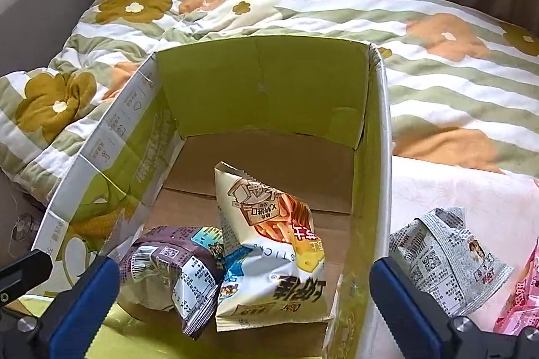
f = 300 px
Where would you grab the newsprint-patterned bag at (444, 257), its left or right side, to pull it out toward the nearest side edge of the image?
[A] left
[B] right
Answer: [B]
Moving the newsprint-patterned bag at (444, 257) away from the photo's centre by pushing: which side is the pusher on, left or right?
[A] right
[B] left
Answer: [B]
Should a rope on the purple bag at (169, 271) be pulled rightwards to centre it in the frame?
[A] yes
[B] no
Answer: [A]
